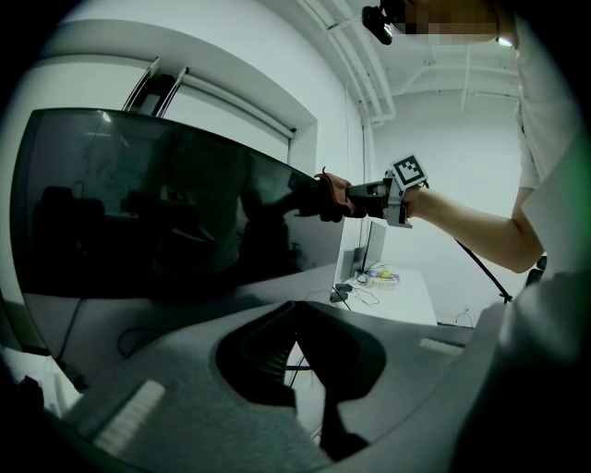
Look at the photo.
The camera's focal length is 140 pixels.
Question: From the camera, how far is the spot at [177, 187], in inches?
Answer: 4.6

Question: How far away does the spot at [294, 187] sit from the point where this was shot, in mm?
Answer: 236

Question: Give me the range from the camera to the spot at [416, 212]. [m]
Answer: 0.251

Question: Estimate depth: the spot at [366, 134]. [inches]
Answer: 58.9

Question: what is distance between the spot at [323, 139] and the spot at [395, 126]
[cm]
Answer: 171.2

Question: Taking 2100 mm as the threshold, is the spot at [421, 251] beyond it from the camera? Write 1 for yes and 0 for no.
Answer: 0

